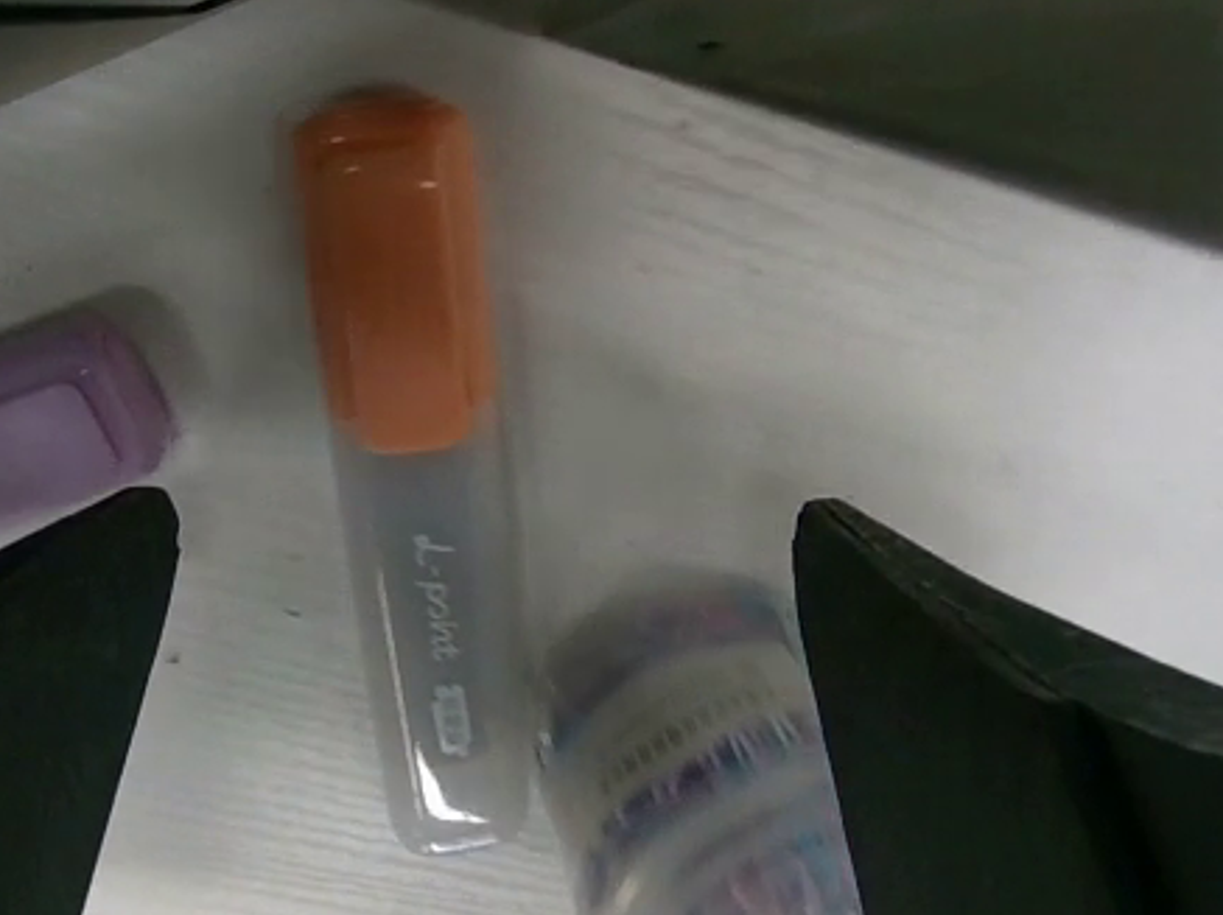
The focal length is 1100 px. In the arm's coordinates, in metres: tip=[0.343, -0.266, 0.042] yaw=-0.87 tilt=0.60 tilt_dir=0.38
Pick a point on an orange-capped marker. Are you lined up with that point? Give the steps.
Orange-capped marker: pixel (412, 457)
Going straight down, the gripper lands at: (467, 490)
Offset right in the picture ≈ -0.008 m
Offset up in the picture ≈ 0.006 m
Picture right, in the arm's axes = (cos(yaw), sin(yaw)) = (cos(-0.87), sin(-0.87)) = (0.645, -0.764)
Picture up, in the arm's axes = (-sin(yaw), cos(yaw)) = (0.764, 0.645)
Move = offset right × picture right + offset up × picture up = -0.008 × (0.645, -0.764) + 0.006 × (0.764, 0.645) = (-0.001, 0.010) m
New position = tip + move = (0.343, -0.266) + (-0.001, 0.010) = (0.342, -0.256) m
Distance to move = √((-0.001)² + 0.010²) = 0.010 m
Lined up (within 0.02 m)? 0.010 < 0.02, so yes
